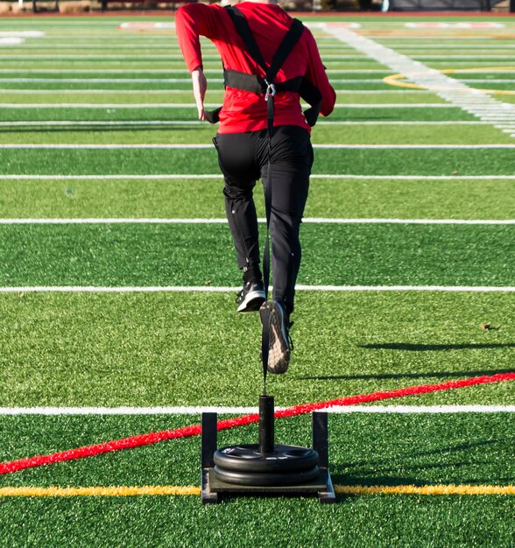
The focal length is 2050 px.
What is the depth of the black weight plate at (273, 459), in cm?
715.6
